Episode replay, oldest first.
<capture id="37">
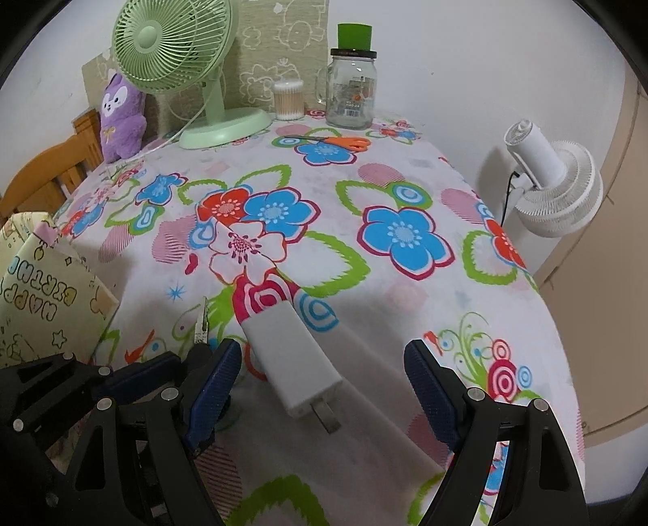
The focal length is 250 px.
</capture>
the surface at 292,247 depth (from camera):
7.2 inches
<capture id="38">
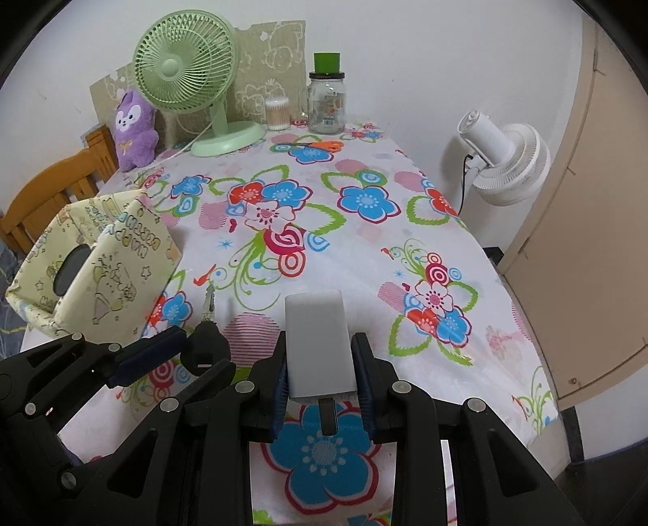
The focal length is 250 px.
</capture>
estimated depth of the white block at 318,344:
3.7 inches
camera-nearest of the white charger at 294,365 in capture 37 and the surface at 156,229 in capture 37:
the white charger at 294,365 in capture 37
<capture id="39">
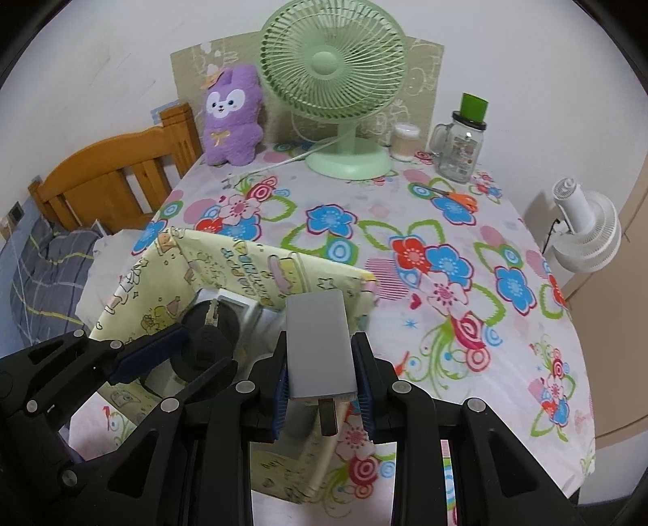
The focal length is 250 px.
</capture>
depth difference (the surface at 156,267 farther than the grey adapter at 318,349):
3.9 inches
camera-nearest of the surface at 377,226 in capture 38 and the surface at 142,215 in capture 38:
the surface at 142,215 in capture 38
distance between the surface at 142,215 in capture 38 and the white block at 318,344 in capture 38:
7.9 inches
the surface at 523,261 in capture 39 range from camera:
12.0 inches
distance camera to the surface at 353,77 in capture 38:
18.6 inches
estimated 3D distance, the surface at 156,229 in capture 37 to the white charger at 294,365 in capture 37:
7.9 inches
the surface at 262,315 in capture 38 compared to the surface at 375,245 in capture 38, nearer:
the surface at 262,315 in capture 38
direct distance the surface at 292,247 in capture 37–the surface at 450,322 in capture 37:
4.8 inches
